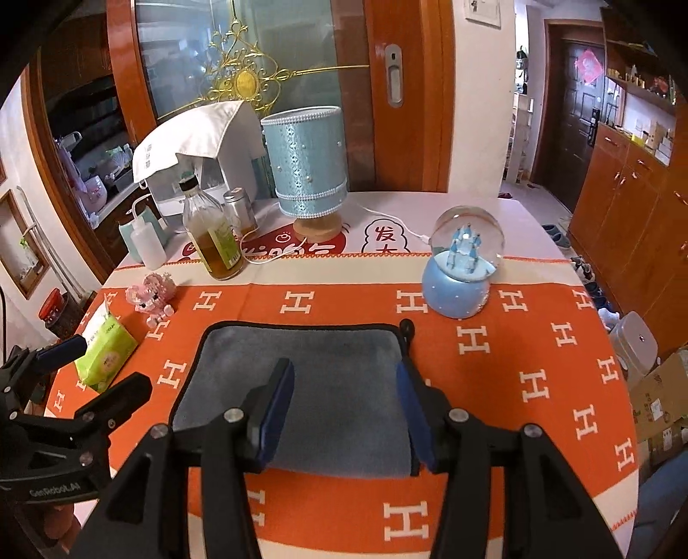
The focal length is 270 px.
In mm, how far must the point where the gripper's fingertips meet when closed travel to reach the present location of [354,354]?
195

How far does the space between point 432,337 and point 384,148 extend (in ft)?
1.569

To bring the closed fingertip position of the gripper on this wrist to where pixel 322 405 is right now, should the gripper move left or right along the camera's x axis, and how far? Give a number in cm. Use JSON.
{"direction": "left", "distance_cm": 2.6}

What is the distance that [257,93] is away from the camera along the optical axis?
1.537 ft

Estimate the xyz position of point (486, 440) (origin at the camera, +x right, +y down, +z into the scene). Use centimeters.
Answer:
(4.4, 4.4, 6.4)

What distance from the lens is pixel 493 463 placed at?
65 mm

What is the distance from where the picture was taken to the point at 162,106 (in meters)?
0.458

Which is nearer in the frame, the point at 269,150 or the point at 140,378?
the point at 140,378

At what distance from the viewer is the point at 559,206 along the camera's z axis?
192.8 cm

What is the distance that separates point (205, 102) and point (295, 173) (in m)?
0.429

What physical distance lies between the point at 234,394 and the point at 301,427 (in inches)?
3.80

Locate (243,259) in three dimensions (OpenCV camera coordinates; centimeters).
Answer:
(-19.5, -7.1, 47.9)

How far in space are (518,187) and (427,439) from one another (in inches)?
119.78

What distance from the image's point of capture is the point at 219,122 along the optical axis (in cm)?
39.8

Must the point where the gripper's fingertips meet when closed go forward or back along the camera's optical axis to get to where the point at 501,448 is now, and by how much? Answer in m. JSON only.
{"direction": "back", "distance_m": 0.065}

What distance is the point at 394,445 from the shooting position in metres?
0.233

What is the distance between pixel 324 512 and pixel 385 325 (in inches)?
9.40

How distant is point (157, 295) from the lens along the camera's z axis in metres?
0.378

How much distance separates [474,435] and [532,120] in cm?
320.0

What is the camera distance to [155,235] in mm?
481

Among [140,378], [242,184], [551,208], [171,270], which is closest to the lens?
[140,378]

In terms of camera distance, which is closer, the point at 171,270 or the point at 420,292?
the point at 420,292

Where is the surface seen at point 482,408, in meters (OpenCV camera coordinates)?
(0.164, 0.134, 0.263)

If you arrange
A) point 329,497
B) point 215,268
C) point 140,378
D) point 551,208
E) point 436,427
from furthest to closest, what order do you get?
point 551,208
point 215,268
point 329,497
point 140,378
point 436,427

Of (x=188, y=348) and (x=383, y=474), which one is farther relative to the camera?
(x=188, y=348)

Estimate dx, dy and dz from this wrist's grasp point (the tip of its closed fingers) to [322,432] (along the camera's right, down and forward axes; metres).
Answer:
(-0.025, 0.110, 0.127)

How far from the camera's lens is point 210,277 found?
463mm
